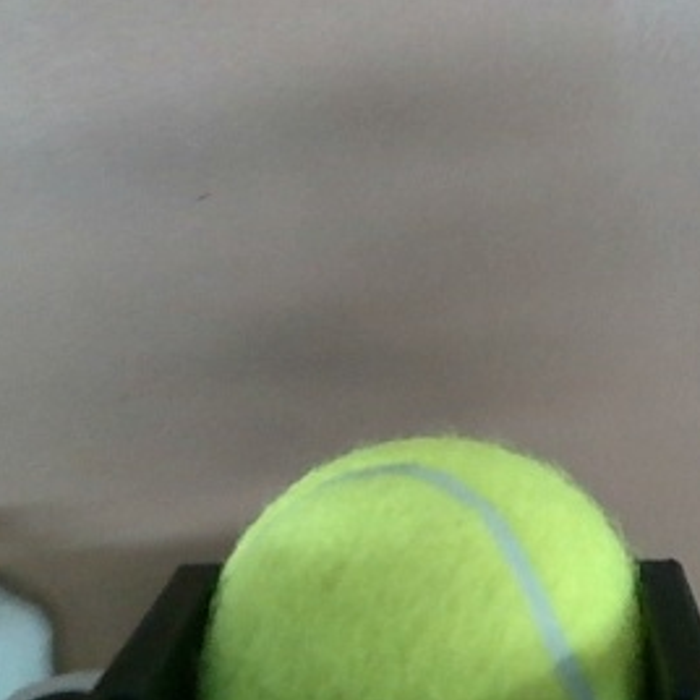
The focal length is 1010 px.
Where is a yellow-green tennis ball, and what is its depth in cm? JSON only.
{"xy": [421, 675], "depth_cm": 11.8}
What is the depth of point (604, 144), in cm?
35.2
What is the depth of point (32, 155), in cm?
37.7
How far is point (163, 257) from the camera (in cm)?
37.9
